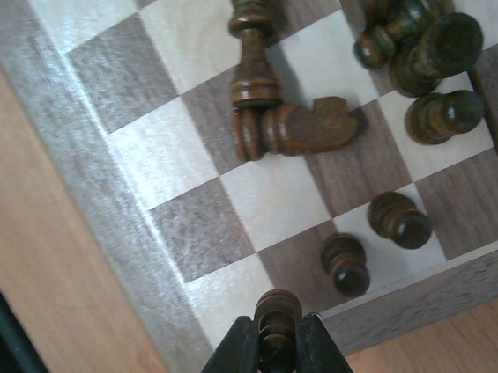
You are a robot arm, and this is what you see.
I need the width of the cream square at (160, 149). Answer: Close to 1.2 inches.
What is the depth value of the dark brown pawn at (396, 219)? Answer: Around 4.0 inches.
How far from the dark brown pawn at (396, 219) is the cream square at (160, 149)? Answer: Close to 3.2 inches.
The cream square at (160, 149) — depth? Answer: 4.8 inches.
